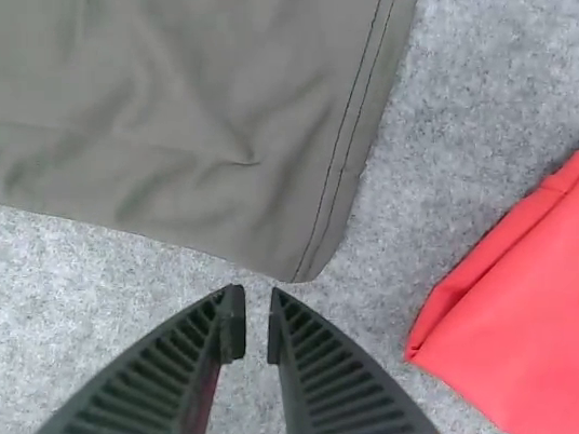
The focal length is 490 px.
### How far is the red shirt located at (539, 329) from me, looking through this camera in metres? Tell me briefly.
Roughly 0.274m.

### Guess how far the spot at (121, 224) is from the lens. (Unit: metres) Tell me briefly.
About 0.259m from the camera.

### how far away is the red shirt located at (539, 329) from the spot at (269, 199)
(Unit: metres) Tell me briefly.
That's roughly 0.167m.

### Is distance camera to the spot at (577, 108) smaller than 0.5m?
yes

